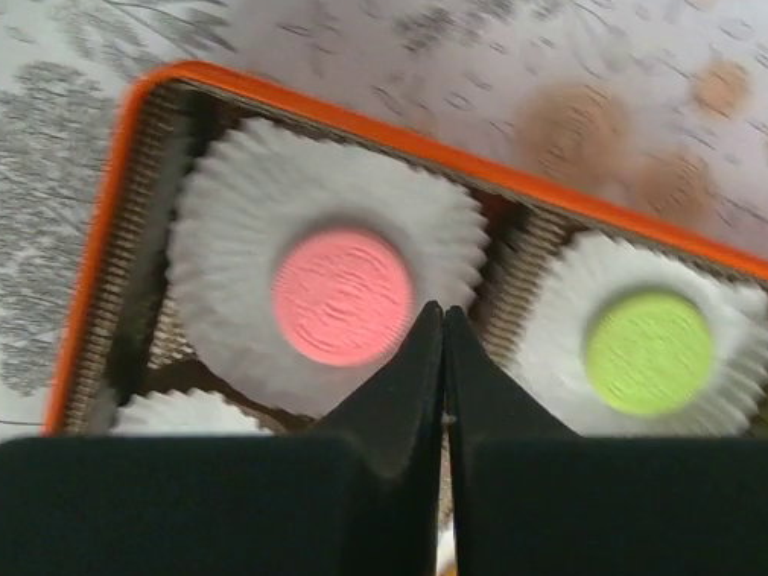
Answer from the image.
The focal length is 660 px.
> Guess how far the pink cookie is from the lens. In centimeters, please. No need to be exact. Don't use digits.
twenty-one centimetres
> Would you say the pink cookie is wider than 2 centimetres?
yes
